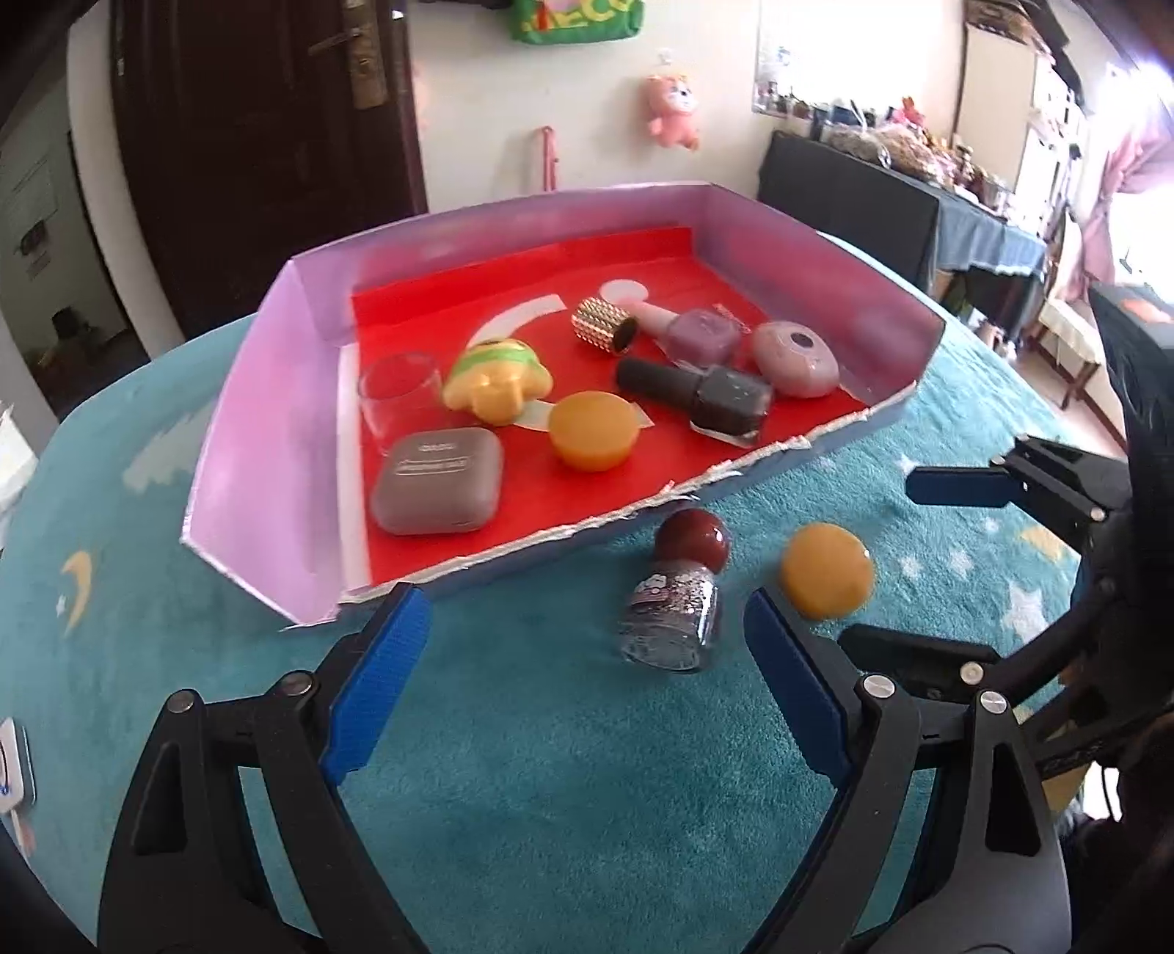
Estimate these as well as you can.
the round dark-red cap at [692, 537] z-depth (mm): 142
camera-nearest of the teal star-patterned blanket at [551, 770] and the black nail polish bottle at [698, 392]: teal star-patterned blanket
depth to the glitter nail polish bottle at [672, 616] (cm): 12.1
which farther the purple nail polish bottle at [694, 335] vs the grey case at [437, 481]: purple nail polish bottle
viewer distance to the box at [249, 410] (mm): 141
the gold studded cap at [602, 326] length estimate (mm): 35
